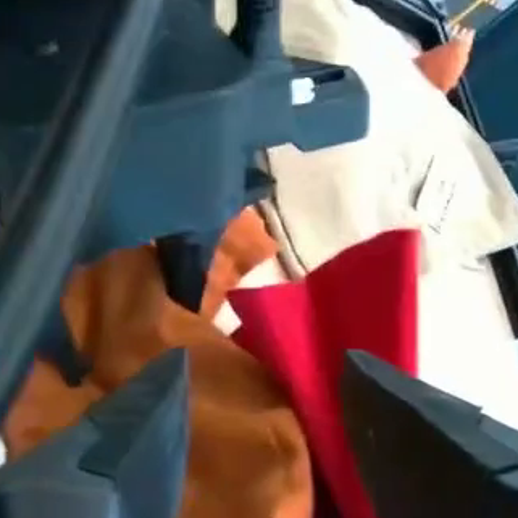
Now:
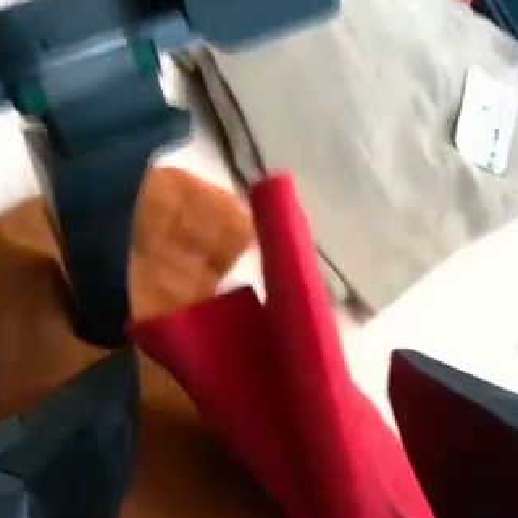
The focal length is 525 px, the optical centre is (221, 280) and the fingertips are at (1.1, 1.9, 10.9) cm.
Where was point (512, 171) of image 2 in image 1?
[453, 234]
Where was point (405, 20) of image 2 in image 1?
[396, 107]
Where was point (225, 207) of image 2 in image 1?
[253, 229]
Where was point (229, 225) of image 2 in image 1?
[255, 241]
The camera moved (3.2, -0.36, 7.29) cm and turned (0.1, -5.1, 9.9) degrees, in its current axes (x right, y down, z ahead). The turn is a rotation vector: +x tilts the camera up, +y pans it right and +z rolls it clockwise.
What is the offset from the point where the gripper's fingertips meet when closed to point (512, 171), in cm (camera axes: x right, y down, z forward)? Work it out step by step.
In image 1: (453, 234)
Lens distortion: small
Corrected for the turn = (453, 234) rotated by (-0.1, 5.1, -9.9) degrees = (499, 188)
Parallax in y = 188 - 171 = 17 px
Pixels from centre = 188 - 280 = -92 px
Depth = (focal length * move down - pixels from centre * move ahead) / parallax = (525 * (-0.36) - (-92) * 7.29) / 17 = (-189 - (-670.68)) / 17 = 481.68 / 17 = 28.3 cm
Right of the camera ~ 15.8 cm
Down from the camera ~ -5.9 cm
Offset = (right, down, depth) - fingertips = (15.8, -5.9, 28.3) - (1.1, 1.9, 10.9) = (14.7, -7.8, 17.4) cm
Is that point where the fingertips would close? no
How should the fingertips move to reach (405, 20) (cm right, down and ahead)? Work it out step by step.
In image 1: (396, 107)
Lens distortion: small
Corrected for the turn = (396, 107) rotated by (-0.1, 5.1, -9.9) degrees = (415, 70)
Parallax in y = 70 - 20 = 50 px
Pixels from centre = 70 - 280 = -210 px
Depth = (focal length * move down - pixels from centre * move ahead) / parallax = (525 * (-0.36) - (-210) * 7.29) / 50 = (-189 - (-1530.9)) / 50 = 1341.9 / 50 = 26.8 cm
Right of the camera ~ 9.5 cm
Down from the camera ~ -13.4 cm
Offset = (right, down, depth) - fingertips = (9.5, -13.4, 26.8) - (1.1, 1.9, 10.9) = (8.4, -15.3, 15.9) cm
Is that point where the fingertips would close? no
